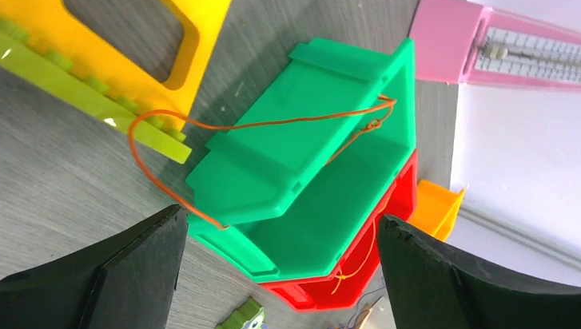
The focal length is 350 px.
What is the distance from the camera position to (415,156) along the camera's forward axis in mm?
317

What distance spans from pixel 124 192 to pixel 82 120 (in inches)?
1.94

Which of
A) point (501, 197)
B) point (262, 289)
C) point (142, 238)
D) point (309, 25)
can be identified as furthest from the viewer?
point (501, 197)

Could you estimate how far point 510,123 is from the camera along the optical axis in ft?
2.131

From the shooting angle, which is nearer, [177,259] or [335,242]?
[177,259]

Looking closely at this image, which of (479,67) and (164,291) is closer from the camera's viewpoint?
(164,291)

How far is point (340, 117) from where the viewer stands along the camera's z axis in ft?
0.674

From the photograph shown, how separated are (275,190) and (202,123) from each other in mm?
72

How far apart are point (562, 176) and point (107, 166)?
2.640 feet

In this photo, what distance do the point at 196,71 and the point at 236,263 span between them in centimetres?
14.0

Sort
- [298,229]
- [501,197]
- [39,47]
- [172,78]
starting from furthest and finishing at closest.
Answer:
[501,197] → [298,229] → [172,78] → [39,47]

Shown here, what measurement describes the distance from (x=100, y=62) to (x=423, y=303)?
15.2cm

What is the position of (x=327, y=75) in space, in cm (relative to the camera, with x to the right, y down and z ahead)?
(2.4, -5.9, 23.1)

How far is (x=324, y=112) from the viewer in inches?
8.39

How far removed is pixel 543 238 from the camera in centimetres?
89.4

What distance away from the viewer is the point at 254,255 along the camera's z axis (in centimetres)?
24.6

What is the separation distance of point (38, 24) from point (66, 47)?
1.1 centimetres

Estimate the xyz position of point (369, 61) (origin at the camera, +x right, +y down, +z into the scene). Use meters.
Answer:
(0.050, -0.066, 0.222)

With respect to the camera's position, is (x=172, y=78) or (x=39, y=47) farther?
(x=172, y=78)

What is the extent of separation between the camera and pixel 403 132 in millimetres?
290

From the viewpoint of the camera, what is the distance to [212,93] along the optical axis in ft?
0.720

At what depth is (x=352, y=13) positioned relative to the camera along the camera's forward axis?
0.297 metres

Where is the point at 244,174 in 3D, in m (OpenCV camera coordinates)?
(-0.027, 0.006, 0.204)
